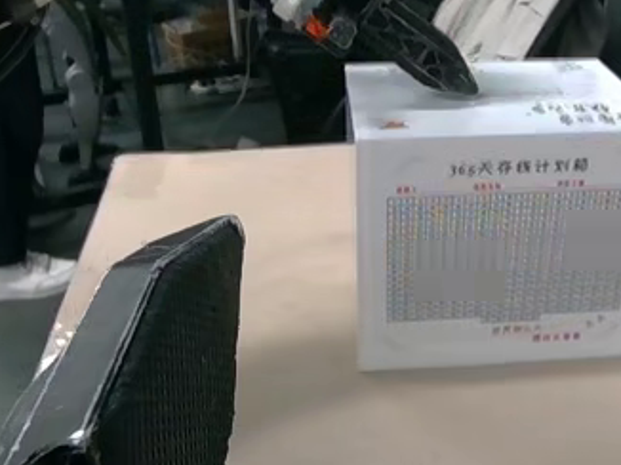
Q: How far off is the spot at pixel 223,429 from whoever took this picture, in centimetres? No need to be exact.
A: 9
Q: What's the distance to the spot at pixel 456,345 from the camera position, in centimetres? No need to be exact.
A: 43
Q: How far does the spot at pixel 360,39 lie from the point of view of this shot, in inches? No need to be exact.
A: 16
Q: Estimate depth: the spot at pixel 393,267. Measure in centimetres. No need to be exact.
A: 42
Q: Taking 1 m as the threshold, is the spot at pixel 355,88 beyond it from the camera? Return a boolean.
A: false
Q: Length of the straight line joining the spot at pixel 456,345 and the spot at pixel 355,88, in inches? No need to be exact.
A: 6
